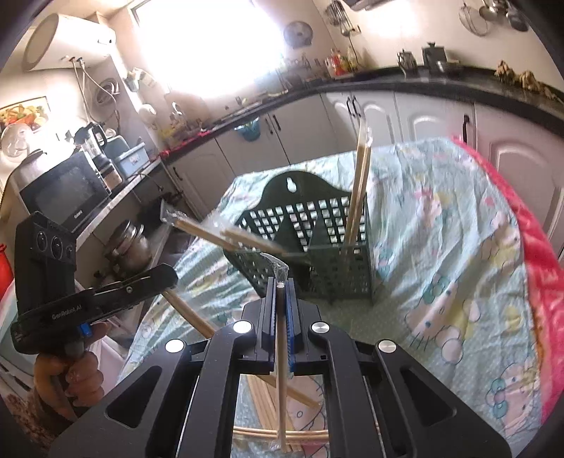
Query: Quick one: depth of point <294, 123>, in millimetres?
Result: around 1419 mm
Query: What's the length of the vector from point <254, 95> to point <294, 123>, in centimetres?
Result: around 65.8 cm
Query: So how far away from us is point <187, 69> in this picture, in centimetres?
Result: around 146.5 cm
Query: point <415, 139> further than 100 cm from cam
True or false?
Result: false
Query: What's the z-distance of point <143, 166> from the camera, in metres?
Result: around 1.211 m
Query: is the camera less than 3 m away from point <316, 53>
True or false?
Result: true
